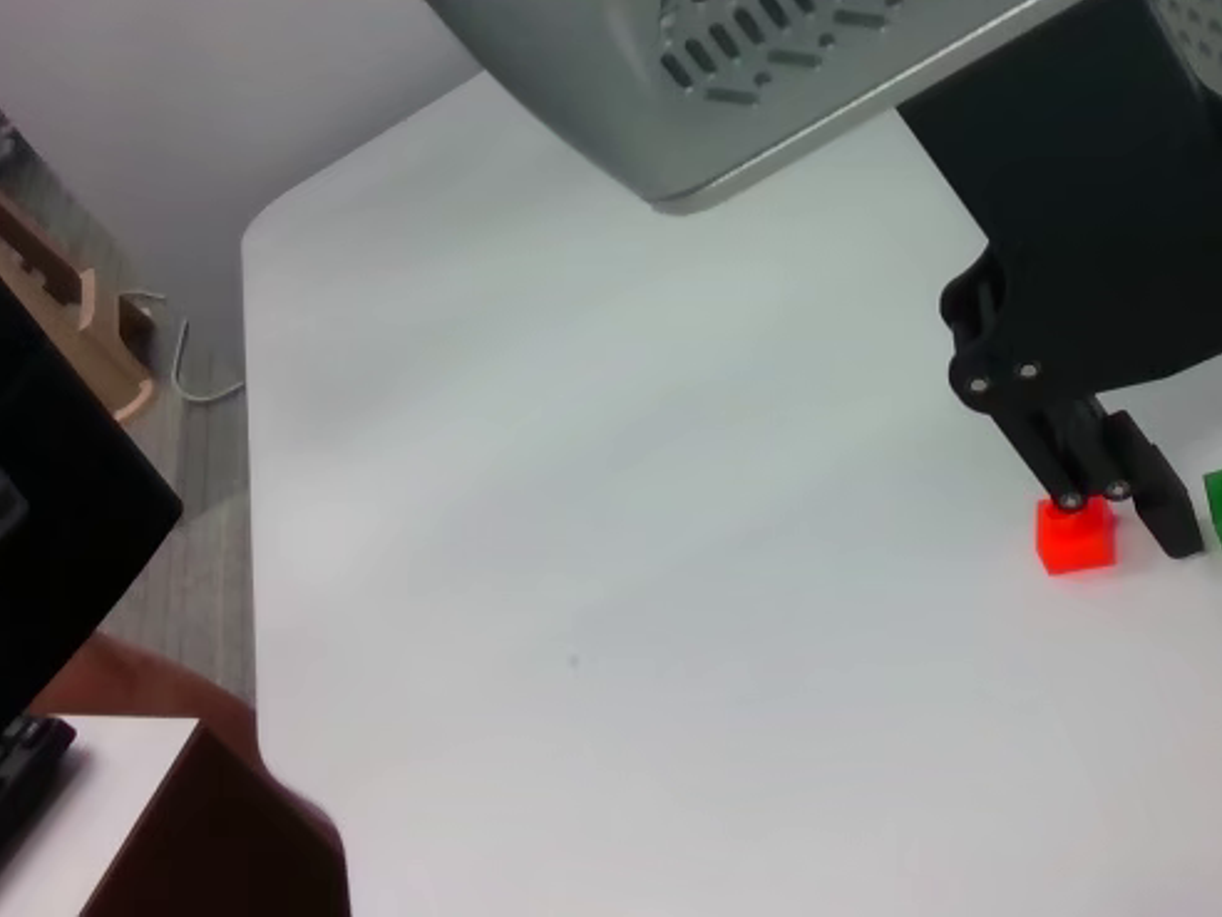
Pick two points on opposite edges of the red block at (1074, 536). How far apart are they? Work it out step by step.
True size ≈ 1.7 cm
Edges: (1034, 536), (1113, 536)
Apparent size = 1113 − 1034 = 79 px
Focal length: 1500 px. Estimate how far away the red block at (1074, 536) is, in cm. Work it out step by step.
Distance from the camera = focal length × true size ÷ apparent size = 1500 × 1.7 ÷ 79 = 32.3 cm
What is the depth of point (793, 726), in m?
0.345
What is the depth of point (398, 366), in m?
0.560
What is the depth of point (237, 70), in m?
0.748
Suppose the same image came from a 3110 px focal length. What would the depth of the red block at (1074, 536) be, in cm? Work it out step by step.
Distance from the camera = focal length × true size ÷ apparent size = 3110 × 1.7 ÷ 79 = 66.9 cm
